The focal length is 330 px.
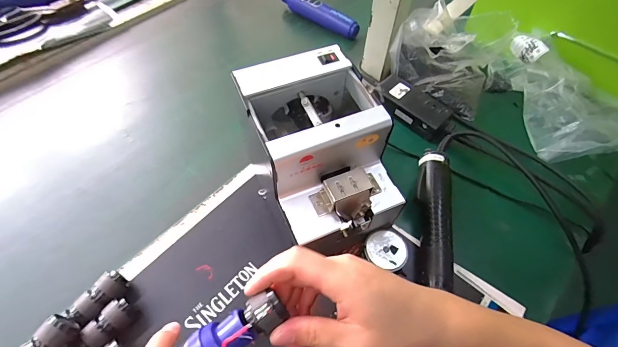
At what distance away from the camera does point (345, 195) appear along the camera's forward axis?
0.33 m

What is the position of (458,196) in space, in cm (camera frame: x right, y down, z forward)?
(20.2, 3.1, 45.1)

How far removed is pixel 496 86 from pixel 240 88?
17.21 inches

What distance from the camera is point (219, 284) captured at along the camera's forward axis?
14.59 inches

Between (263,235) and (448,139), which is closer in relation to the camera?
(263,235)

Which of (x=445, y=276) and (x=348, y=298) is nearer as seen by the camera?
(x=348, y=298)

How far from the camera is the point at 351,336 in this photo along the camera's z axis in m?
0.24

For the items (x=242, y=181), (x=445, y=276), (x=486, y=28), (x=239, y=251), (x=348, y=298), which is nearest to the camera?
(x=348, y=298)

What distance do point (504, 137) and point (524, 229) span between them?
218 millimetres

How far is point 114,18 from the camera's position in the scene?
619mm

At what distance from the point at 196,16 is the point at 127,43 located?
5.49 inches

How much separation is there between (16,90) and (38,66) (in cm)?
5.7

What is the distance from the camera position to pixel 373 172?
1.189 ft

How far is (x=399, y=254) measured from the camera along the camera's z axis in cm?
36.9

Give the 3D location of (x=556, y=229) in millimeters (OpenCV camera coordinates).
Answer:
(301, 68, 406)

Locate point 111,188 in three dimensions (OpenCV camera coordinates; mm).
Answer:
(-270, 20, 456)

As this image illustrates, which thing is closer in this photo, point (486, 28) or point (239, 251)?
point (239, 251)

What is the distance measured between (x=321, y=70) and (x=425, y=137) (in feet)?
0.72

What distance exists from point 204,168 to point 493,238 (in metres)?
0.39

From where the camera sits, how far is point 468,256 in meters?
0.44

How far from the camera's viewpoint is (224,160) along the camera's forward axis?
0.47 meters

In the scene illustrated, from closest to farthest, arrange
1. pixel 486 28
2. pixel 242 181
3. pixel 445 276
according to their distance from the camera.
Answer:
pixel 445 276 → pixel 242 181 → pixel 486 28

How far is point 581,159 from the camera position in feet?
1.50
